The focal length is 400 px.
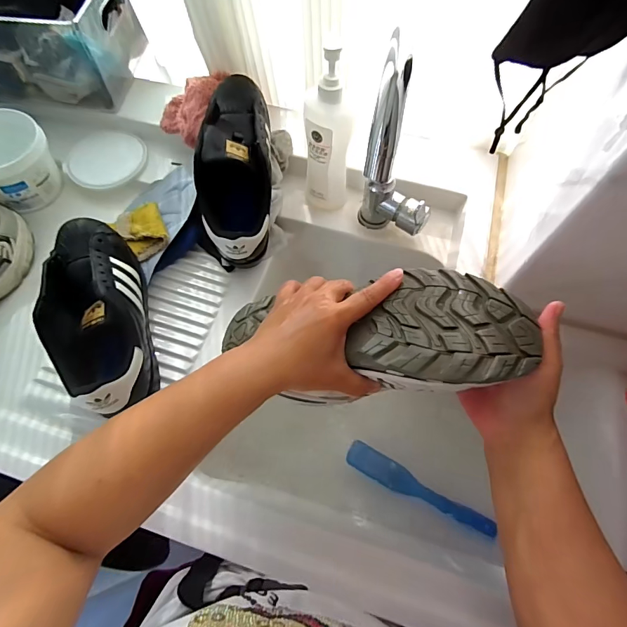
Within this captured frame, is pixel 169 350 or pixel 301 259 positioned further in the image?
pixel 301 259

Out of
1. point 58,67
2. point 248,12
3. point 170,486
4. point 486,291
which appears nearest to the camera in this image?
point 170,486

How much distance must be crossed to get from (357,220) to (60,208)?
458mm

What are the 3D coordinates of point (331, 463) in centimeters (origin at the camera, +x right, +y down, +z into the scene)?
(2.6, 21.7, 58.6)

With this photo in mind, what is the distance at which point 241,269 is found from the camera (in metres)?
0.576

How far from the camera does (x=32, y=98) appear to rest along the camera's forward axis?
64.4cm

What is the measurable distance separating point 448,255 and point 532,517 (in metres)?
0.345

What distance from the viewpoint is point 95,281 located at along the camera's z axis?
1.403ft

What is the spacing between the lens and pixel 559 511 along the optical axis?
1.008ft

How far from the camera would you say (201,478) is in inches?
17.92

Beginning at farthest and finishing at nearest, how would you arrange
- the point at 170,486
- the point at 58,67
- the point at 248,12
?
the point at 58,67, the point at 248,12, the point at 170,486

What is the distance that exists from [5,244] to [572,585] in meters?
0.708

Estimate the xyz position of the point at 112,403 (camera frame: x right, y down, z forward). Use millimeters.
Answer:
(-206, 92, 412)

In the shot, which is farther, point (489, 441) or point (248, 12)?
point (248, 12)

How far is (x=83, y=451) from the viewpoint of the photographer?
0.283m

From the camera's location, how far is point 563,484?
31.7 centimetres

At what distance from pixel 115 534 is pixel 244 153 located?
0.420 metres

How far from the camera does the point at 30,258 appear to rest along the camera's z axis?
22.09 inches

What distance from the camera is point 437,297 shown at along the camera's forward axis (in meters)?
0.345

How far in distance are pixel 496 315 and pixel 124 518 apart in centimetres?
32.9

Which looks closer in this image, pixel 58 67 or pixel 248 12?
pixel 248 12

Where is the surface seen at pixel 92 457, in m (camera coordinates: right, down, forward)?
(-0.154, 0.100, 0.280)

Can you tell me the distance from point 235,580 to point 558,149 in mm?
653
